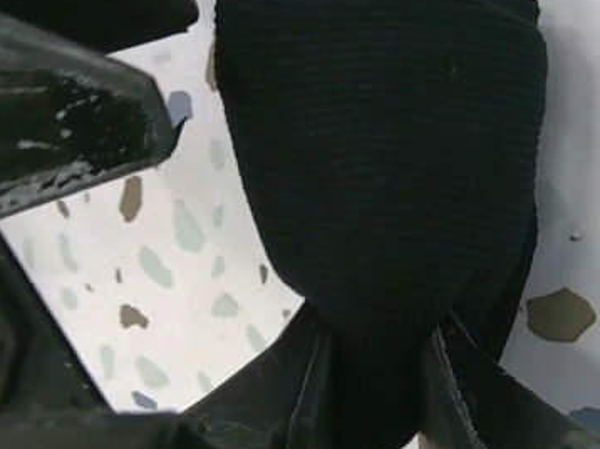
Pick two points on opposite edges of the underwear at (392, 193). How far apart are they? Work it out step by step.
Physical size ≈ 5.3 cm
Opposite edges: (256, 228), (536, 158)
Size in pixels = √((536 − 256)² + (228 − 158)²) = 289 px
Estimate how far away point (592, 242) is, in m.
0.138
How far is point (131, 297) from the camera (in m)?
0.253
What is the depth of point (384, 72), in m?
0.108
